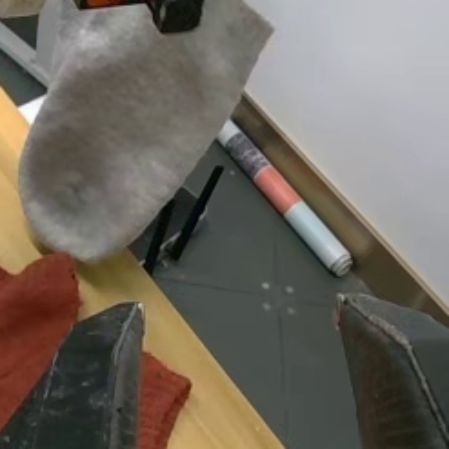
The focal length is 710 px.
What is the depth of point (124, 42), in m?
0.31
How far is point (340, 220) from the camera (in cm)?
132.0
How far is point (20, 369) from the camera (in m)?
0.34
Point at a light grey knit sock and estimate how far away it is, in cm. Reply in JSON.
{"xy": [139, 102], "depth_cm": 32.9}
